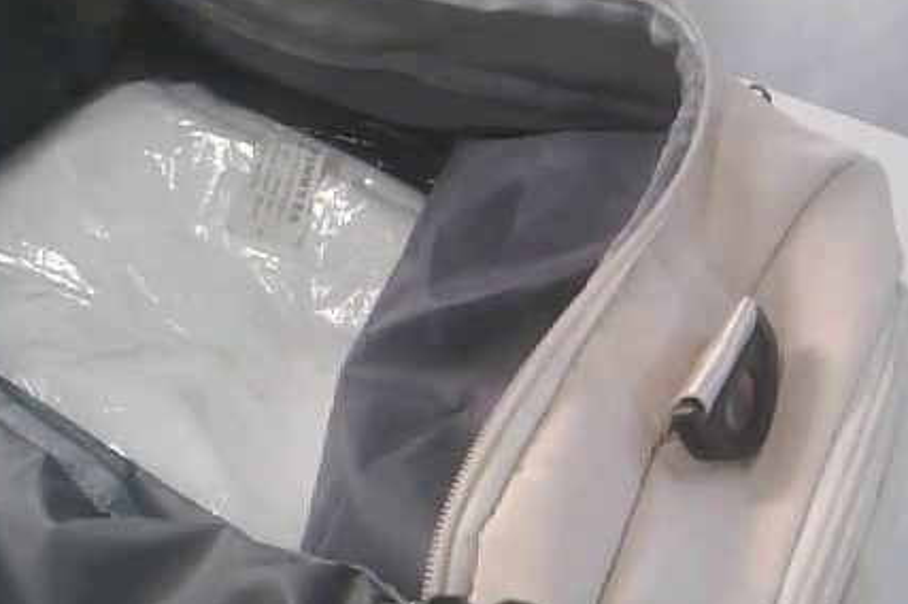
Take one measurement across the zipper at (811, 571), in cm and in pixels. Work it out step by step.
Physical size ≈ 1.3 cm
Endpoints: (789, 564), (844, 582)
Size in pixels = √((844 − 789)² + (582 − 564)²) = 58 px
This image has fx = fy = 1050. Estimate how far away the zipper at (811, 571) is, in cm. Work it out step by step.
Depth = focal length × physical size / size in pixels = 1050 × 1.3 / 58 = 23.5 cm
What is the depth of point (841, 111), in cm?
76.2
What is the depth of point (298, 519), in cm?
43.0
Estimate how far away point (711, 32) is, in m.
0.762
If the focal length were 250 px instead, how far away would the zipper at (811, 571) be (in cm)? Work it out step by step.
Depth = focal length × physical size / size in pixels = 250 × 1.3 / 58 = 5.6 cm
